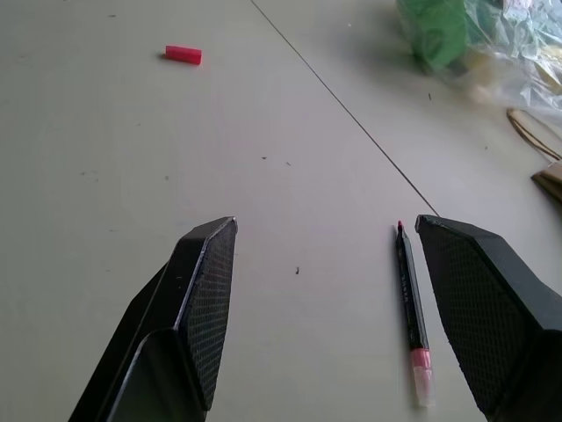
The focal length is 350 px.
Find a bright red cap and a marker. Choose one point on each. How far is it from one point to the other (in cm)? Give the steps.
Bright red cap: at (178, 53), depth ≈ 32.5 cm
Marker: at (418, 343), depth ≈ 22.0 cm
Offset in the image plane ≈ 29.7 cm
Depth offset = 32.5 - 22.0 = 10.5 cm
Total distance = √(offset in the image plane² + depth offset²) = √(29.7² + 10.5²) = 31.5 cm
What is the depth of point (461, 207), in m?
0.333
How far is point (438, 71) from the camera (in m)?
0.437
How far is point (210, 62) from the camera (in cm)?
34.6
